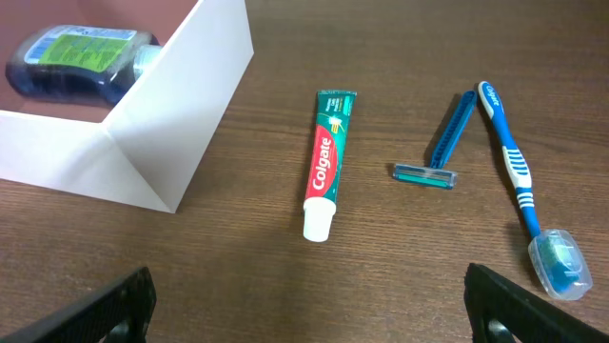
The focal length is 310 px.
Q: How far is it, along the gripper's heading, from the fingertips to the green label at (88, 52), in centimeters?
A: about 19.5cm
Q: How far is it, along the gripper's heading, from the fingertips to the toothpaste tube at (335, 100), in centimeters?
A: about 18.9cm
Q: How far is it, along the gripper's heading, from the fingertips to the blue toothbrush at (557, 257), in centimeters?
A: about 6.6cm
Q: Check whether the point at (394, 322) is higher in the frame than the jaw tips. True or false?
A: false
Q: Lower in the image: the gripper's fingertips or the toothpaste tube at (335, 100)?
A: the gripper's fingertips
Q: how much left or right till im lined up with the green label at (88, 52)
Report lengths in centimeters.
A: 17.6cm to the left
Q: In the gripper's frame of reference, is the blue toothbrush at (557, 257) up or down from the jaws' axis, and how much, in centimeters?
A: 4.5cm down
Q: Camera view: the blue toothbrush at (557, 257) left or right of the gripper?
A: right
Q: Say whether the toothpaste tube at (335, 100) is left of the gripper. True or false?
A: false
